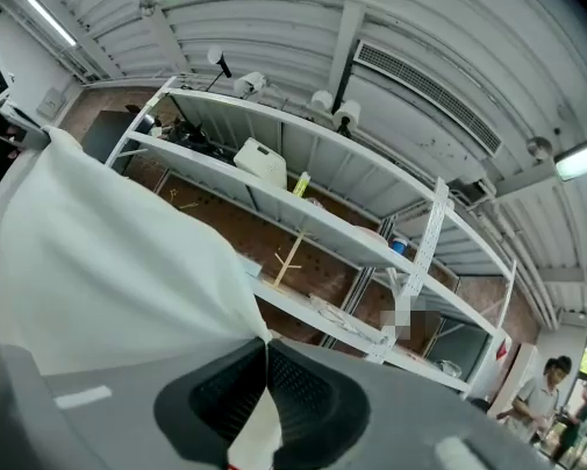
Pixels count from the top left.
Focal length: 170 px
1. Verify: the point at column 285, row 158 has smaller depth from the camera than the point at column 377, row 261.
no
2. Verify: the point at column 176, row 163 has smaller depth from the camera than the point at column 284, row 100.
yes
3. Verify: the point at column 259, row 254 has smaller depth from the camera than the point at column 270, row 207.
no
4. The point at column 323, row 158 closer than 2000 mm to the lens?
yes
5. How far is the point at column 285, row 158 located from the point at column 284, row 100 (mm)?
759 mm
6. How far from the point at column 176, row 163 is the point at column 323, row 158 (mm)?
1036 mm
